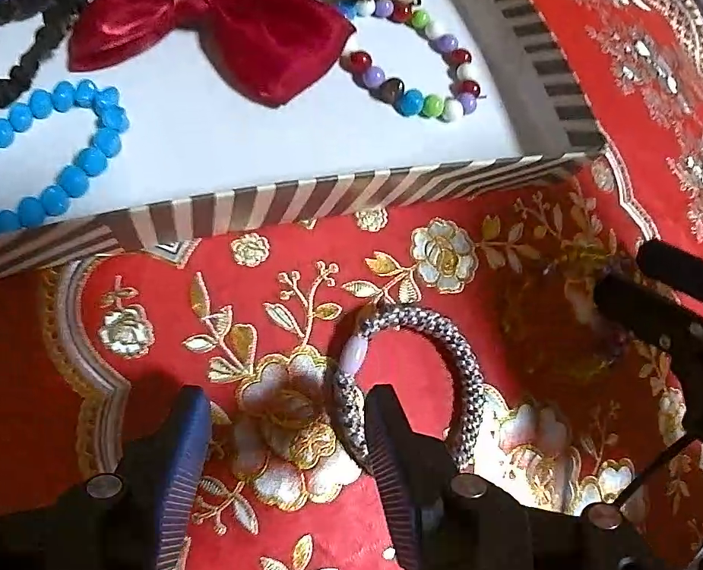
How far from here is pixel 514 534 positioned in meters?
0.067

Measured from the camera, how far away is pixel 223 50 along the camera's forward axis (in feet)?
0.510

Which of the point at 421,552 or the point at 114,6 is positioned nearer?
the point at 421,552

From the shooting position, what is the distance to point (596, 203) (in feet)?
0.677

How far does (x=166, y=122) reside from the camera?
149 millimetres

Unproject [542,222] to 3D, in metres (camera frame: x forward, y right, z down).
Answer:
(0.191, 0.084, -0.027)

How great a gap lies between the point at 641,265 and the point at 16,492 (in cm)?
27.1

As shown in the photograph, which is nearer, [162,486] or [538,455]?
[162,486]

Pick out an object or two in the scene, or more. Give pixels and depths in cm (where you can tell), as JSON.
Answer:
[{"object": "red bow", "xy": [213, 4], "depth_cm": 15.0}, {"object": "striped tray", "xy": [168, 225], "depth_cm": 12.3}, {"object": "mixed-colour bead bracelet", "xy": [411, 65]}, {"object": "silver-grey beaded bracelet", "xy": [403, 376]}, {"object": "blue bead bracelet", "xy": [39, 164]}]

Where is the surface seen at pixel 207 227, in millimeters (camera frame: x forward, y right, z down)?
(134, -43, -17)

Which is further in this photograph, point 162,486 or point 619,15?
point 619,15

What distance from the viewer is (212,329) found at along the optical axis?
5.51 inches

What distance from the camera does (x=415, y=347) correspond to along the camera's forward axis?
15.8 centimetres

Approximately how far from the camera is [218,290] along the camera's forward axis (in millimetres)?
144

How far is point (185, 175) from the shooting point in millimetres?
147

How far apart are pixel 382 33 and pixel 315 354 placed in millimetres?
145

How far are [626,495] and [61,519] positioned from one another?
216 millimetres

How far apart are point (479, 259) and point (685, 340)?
8.6 centimetres
